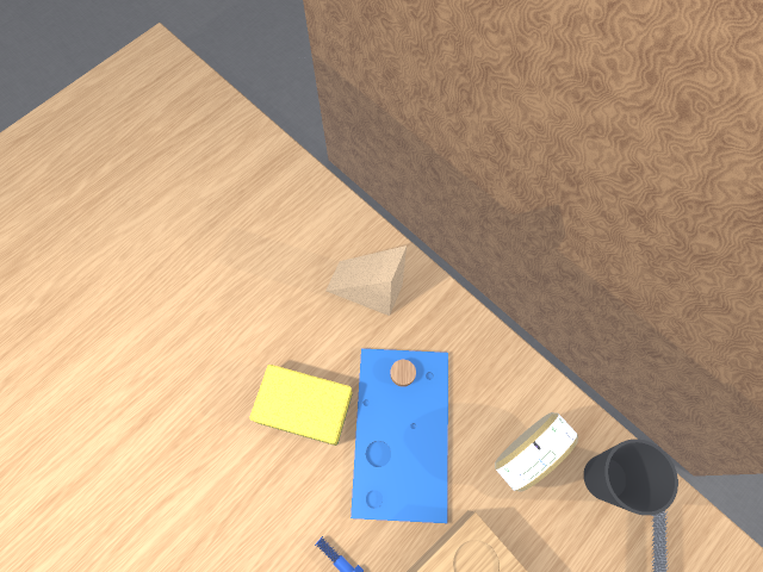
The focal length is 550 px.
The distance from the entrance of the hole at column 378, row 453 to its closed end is 0.7 cm.
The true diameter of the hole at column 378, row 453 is 2.7 cm.
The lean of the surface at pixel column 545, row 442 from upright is 87°.
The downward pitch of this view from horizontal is 70°.
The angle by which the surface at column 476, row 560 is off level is 0°.
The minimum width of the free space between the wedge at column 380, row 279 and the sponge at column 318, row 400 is 9.8 cm.
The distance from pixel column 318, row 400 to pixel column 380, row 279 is 14.5 cm.
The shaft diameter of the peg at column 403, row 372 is 2.8 cm.
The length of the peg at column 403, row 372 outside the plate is 1.3 cm.
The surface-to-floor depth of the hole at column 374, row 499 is 0.5 cm.
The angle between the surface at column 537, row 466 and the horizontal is 26°.
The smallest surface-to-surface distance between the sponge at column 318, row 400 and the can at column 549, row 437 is 16.2 cm.
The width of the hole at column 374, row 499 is 1.8 cm.
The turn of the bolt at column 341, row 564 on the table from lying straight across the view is 42°.
